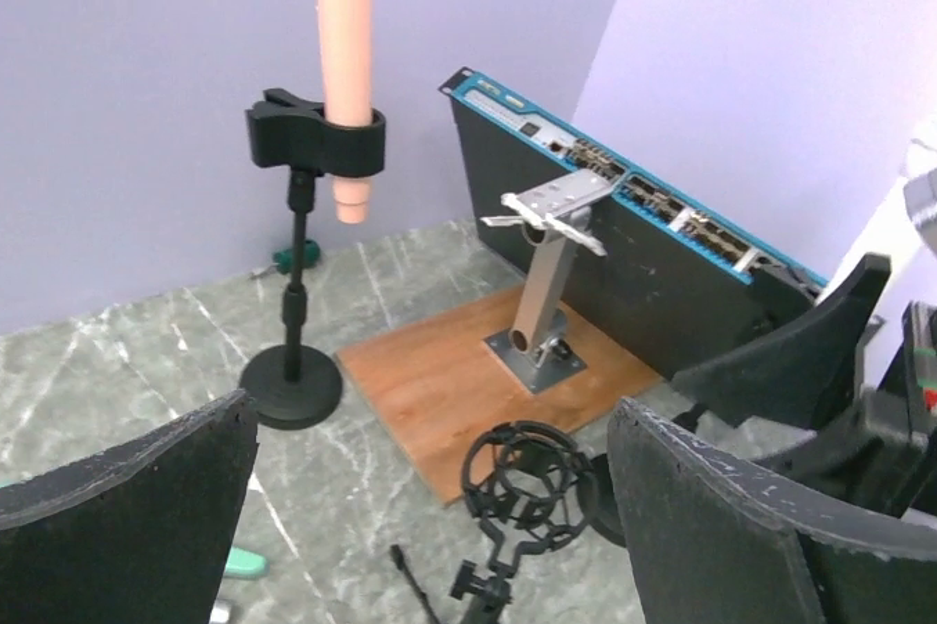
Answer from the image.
To get my fingers lined up with the microphone located at (353,93), which way and how far do I move sideways?
left by 3 in
How far away does the microphone located at (353,93) sit from the point where this was shot?
16 in
